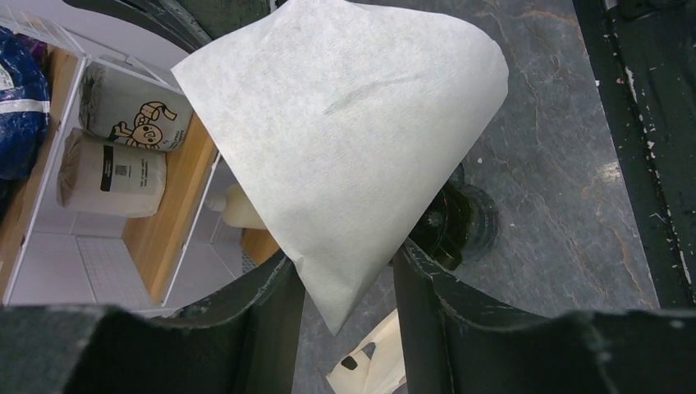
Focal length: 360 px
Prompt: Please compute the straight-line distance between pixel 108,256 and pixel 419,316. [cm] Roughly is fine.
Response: 62cm.

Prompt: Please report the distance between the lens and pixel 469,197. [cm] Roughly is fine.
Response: 44cm.

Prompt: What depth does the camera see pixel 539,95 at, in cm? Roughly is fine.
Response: 45cm.

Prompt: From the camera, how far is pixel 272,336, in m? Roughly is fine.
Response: 0.08m.

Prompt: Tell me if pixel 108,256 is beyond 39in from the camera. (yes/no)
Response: No.

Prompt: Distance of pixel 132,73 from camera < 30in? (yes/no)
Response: Yes.

